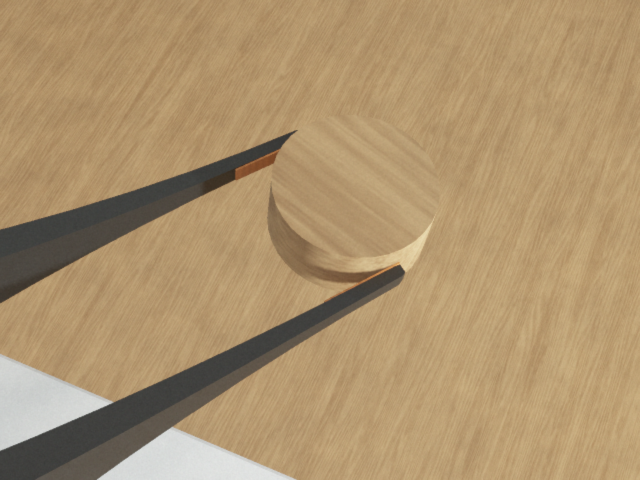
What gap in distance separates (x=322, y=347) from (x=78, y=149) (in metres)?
0.517

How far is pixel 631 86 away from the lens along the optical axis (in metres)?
1.516

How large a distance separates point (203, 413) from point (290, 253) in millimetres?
1068

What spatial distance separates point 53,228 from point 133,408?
55 millimetres

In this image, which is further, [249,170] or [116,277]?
[116,277]

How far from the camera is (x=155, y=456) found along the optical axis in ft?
1.732

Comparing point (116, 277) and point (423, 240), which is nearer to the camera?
point (423, 240)

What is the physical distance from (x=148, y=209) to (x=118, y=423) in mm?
65

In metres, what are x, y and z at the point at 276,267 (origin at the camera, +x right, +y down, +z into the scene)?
(-0.062, 0.039, 1.410)

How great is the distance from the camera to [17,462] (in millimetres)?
223

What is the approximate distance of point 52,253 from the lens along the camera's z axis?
0.867 feet

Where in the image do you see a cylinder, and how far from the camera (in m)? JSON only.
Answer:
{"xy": [350, 200], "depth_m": 0.272}

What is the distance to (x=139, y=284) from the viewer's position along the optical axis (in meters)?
1.415

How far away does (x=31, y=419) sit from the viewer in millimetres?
544

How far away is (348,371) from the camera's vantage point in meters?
1.322

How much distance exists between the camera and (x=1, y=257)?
252mm

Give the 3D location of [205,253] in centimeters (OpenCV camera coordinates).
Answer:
(-16.6, 2.0, 143.1)
